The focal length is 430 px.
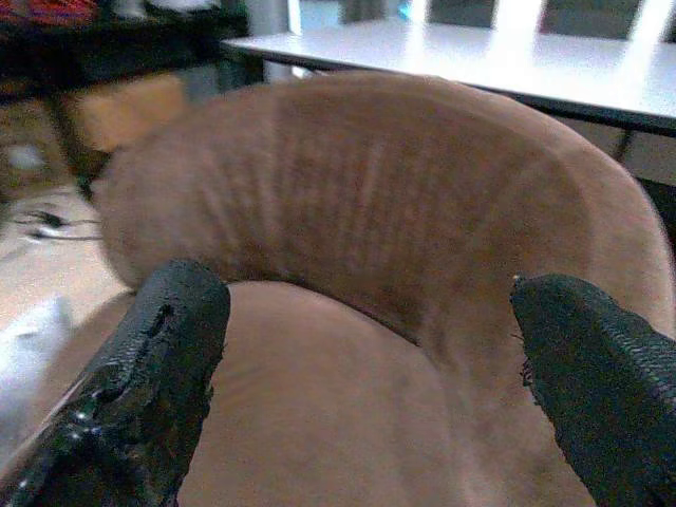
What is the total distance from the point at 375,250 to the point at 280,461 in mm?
328

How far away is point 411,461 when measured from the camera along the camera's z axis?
0.514 m

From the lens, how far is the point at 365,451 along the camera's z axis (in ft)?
1.695

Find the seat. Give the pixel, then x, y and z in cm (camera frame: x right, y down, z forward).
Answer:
(370, 401), at (4.5, 20.8, 58.0)

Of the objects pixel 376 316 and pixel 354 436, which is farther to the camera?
pixel 376 316

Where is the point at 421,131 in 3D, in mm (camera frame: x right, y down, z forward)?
(125, -174, 629)

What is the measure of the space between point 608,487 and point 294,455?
0.489 m

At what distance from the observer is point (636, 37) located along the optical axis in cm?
102.8

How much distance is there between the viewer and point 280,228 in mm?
764

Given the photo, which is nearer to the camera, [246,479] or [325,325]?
[246,479]

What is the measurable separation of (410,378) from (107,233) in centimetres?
55.3

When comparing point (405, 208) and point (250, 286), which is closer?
point (405, 208)

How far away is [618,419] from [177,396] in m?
0.072

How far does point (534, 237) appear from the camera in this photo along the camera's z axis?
1.559 feet

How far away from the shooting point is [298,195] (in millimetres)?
732

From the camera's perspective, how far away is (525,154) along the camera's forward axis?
0.537m

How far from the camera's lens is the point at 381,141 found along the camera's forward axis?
66.1 cm

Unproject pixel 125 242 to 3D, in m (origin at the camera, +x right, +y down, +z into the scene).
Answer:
(-0.360, -0.011, 0.721)
